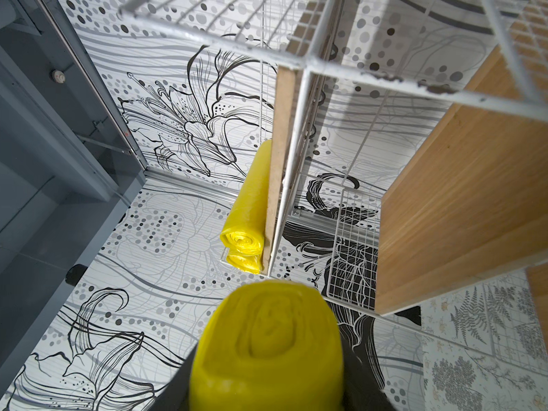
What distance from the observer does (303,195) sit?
0.707m

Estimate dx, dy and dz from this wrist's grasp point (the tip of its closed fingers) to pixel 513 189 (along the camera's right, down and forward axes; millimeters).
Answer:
(163, -60, 63)

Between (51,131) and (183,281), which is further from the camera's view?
(51,131)

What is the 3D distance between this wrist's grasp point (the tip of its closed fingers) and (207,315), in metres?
0.612

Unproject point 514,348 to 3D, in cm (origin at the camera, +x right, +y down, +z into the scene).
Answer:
(38.1, 21.1, 36.8)

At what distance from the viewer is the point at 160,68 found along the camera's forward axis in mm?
488

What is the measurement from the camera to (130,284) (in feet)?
2.142

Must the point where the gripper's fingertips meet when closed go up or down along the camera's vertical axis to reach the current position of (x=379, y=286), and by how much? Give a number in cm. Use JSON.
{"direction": "down", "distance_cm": 5.7}

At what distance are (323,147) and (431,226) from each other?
33.6cm

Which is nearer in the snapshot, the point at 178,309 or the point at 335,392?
the point at 335,392

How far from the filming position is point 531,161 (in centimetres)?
15.0

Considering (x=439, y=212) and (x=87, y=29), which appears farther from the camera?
(x=87, y=29)

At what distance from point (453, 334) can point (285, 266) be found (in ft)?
1.366

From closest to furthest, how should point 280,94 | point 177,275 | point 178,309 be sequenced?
1. point 280,94
2. point 178,309
3. point 177,275

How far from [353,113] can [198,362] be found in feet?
1.555

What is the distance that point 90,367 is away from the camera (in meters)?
0.558

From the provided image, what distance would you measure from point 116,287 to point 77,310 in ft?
0.336

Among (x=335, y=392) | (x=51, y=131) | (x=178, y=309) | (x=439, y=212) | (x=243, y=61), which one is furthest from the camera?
(x=51, y=131)

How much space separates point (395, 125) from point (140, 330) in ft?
2.479

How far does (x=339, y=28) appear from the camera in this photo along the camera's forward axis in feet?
1.152

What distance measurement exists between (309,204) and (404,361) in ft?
1.538

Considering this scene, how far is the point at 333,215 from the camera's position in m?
0.745

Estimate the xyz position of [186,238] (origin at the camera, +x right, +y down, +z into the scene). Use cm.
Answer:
(-28.0, 9.9, 73.0)

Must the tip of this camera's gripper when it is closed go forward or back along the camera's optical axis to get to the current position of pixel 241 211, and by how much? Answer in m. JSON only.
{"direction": "forward", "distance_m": 0.142}

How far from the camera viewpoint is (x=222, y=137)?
0.602m

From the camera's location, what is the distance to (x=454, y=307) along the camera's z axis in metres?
0.508

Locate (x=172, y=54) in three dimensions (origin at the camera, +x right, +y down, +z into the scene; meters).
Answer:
(-0.203, -0.279, 0.455)
